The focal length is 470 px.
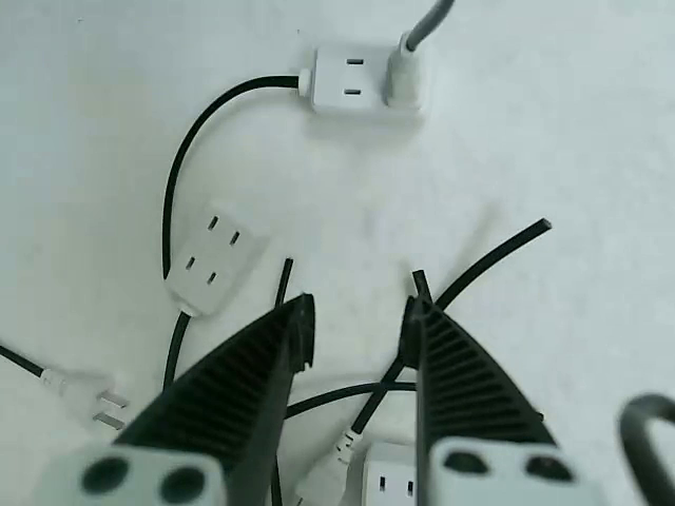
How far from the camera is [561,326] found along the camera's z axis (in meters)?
0.204

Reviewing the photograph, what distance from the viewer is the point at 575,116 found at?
199 mm

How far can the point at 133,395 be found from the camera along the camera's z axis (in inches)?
9.71

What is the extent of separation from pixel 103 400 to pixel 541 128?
0.248 m

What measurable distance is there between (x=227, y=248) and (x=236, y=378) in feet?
0.377

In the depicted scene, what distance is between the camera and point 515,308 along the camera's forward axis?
208 mm

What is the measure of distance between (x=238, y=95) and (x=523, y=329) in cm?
16.9

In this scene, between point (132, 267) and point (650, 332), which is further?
point (132, 267)

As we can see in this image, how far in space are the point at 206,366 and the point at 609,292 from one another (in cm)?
17.1

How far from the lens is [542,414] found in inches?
8.11

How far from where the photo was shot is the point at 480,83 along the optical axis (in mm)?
206

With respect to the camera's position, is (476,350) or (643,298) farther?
(643,298)

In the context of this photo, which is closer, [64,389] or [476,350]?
[476,350]

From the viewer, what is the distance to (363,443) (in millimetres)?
225

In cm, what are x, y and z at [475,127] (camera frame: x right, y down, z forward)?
(5.6, -5.5, 20.7)

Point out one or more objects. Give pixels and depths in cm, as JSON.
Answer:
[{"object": "grey-corded plug", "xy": [406, 74], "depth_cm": 19.1}]

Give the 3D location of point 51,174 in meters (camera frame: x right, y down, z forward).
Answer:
(-0.155, -0.041, 0.250)

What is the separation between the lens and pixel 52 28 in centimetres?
24.7
